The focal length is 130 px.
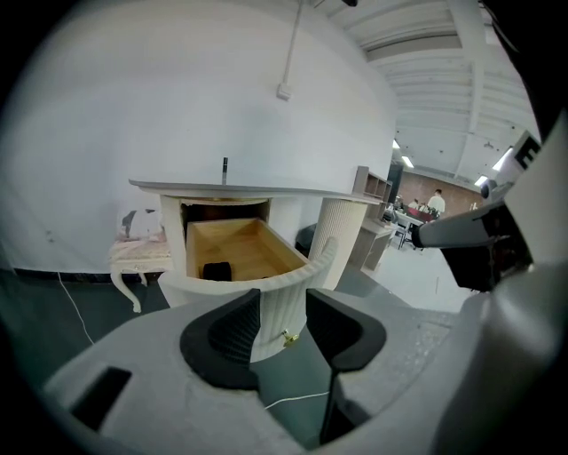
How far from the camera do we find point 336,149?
1066 millimetres

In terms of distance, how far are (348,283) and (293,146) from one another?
1225 millimetres

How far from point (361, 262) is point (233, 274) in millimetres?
1464

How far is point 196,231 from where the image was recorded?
13.69 inches

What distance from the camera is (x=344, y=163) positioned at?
1178mm

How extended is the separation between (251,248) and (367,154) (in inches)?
66.85

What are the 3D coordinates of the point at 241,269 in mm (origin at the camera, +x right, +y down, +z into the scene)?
(-116, 120, 348)

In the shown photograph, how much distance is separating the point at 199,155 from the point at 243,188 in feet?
2.02

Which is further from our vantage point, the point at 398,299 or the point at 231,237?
the point at 398,299

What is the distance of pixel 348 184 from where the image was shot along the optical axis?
52.09 inches

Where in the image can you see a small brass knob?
(288, 338)

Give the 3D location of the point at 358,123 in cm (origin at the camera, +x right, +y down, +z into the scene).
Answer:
(77.4, -106.7, 107.9)

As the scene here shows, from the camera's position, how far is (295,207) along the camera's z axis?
107.1 cm

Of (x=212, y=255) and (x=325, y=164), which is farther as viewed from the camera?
(x=325, y=164)

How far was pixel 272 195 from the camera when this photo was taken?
0.28 metres

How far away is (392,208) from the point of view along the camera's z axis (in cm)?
325.7

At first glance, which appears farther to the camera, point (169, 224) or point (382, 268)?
point (382, 268)

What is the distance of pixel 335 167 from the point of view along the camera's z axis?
1135 mm
